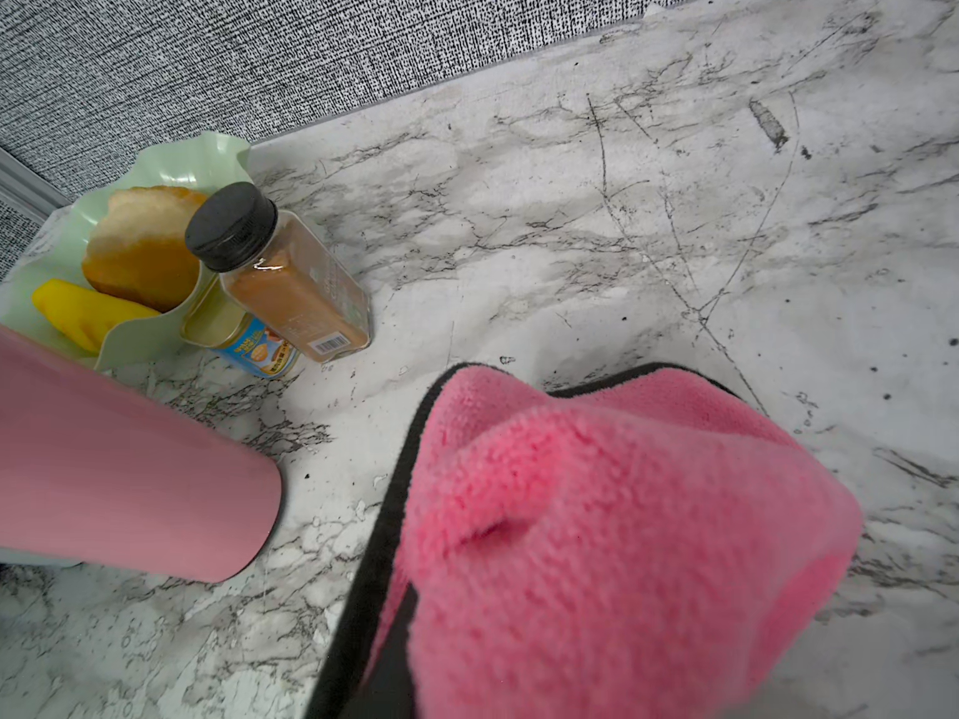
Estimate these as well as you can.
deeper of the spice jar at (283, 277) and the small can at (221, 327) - The small can.
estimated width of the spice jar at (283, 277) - 0.05 m.
